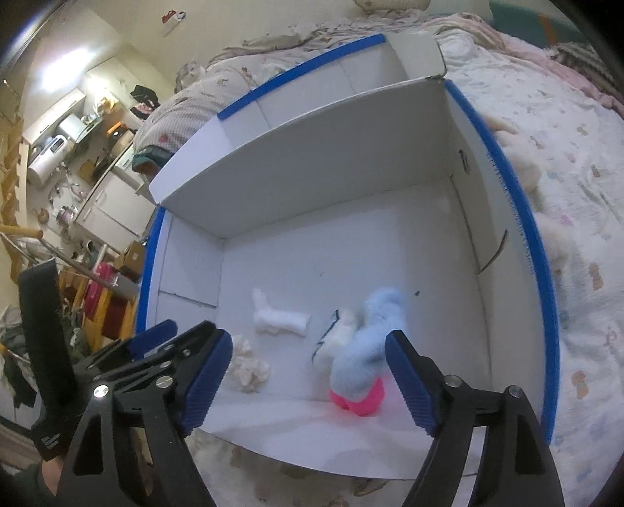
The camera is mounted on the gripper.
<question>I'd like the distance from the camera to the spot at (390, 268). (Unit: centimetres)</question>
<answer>21.9 centimetres</answer>
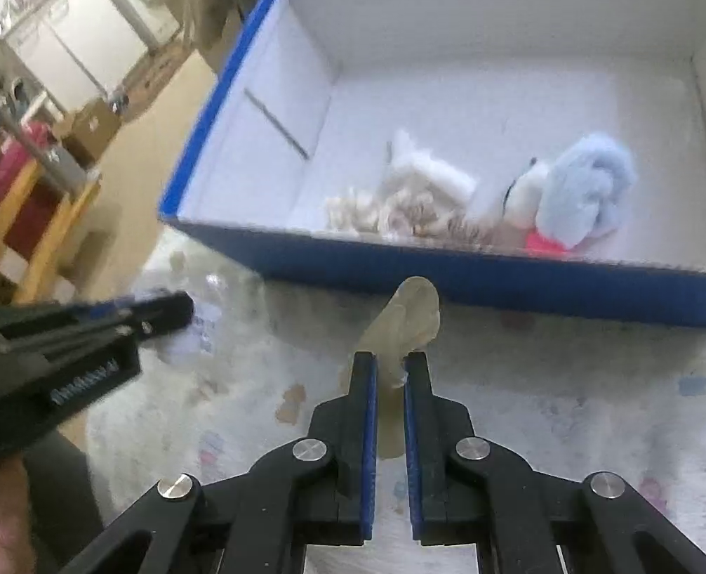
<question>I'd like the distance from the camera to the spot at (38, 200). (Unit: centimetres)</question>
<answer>144.4 centimetres</answer>
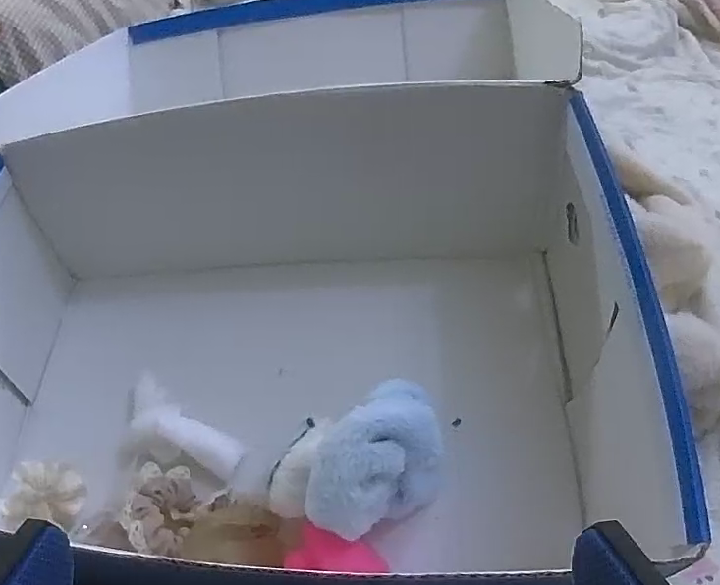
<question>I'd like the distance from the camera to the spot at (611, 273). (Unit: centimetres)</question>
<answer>23.6 centimetres</answer>
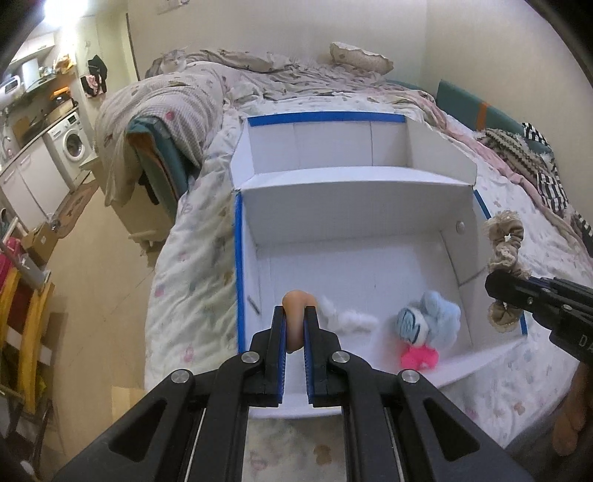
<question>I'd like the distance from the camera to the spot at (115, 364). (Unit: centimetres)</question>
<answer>68.2 centimetres</answer>
